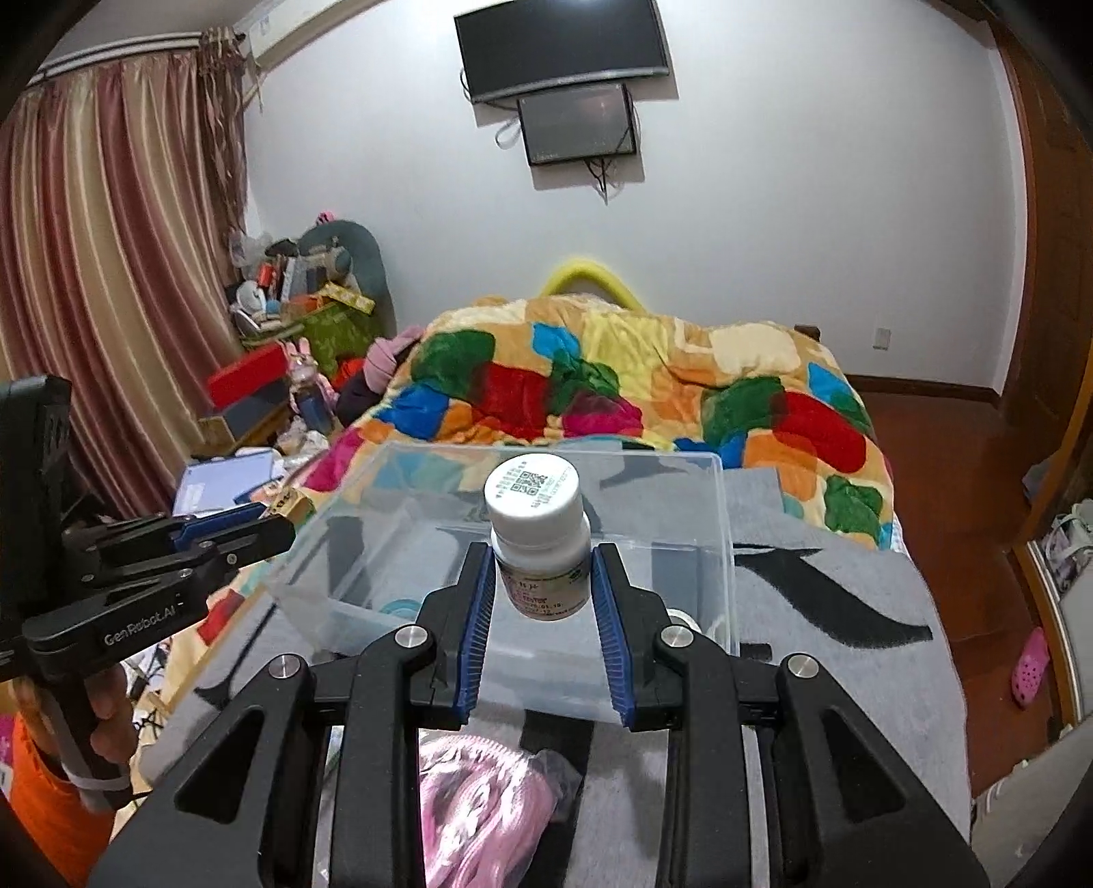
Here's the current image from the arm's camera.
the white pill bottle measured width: 2.6 centimeters
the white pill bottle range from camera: 10.2 centimeters
